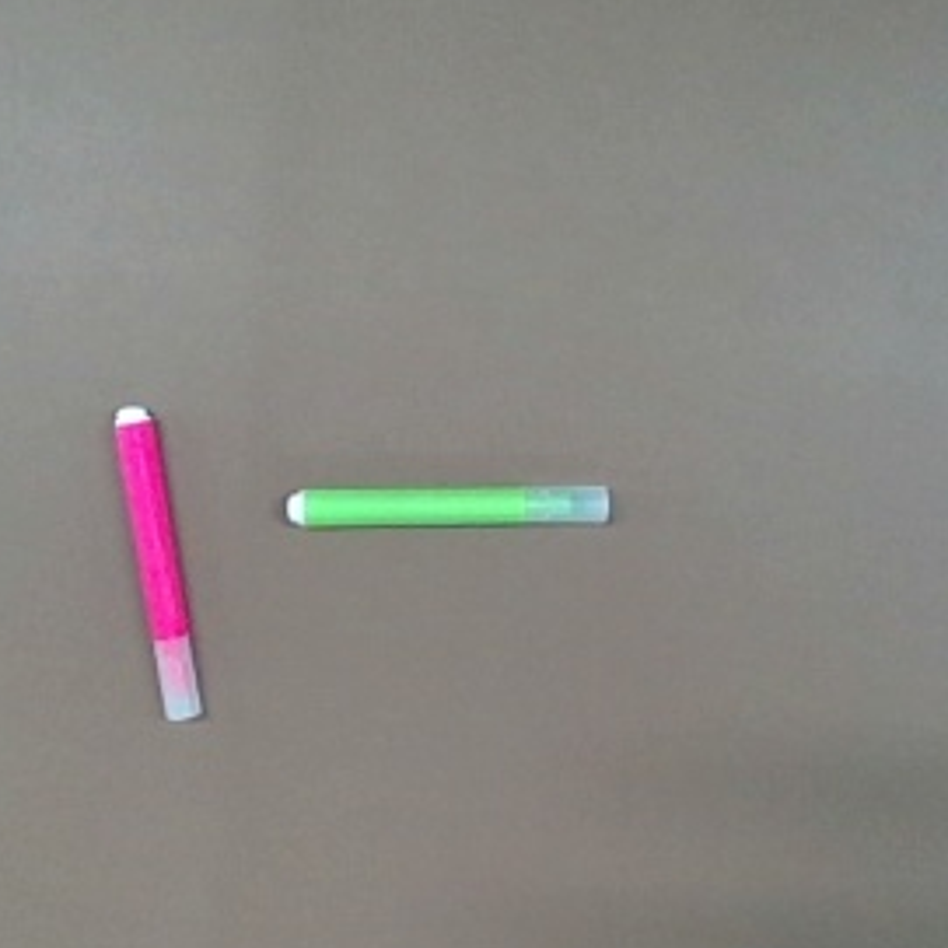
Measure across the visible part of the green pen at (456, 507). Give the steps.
Actual span ≈ 13.3 cm
Edge pixels: (288, 507), (606, 507)
Span in the image = 606 - 288 = 318 px
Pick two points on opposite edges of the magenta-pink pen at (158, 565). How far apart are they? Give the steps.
Actual span ≈ 13.4 cm
Edge pixels: (131, 406), (185, 720)
Span in the image = √((185 - 131)² + (720 - 406)²) = 319 px
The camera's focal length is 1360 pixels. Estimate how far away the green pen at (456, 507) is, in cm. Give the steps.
Distance from the camera = focal length × actual span / span in the image = 1360 × 13.3 / 318 = 56.9 cm
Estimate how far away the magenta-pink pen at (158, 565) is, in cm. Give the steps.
Distance from the camera = focal length × actual span / span in the image = 1360 × 13.4 / 319 = 57.1 cm
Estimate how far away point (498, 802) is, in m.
0.595
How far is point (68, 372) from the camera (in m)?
0.564
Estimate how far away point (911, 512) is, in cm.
56.6
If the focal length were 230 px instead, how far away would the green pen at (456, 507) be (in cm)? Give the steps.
Distance from the camera = focal length × actual span / span in the image = 230 × 13.3 / 318 = 9.6 cm
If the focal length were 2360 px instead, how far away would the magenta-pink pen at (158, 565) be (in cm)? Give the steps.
Distance from the camera = focal length × actual span / span in the image = 2360 × 13.4 / 319 = 99.1 cm
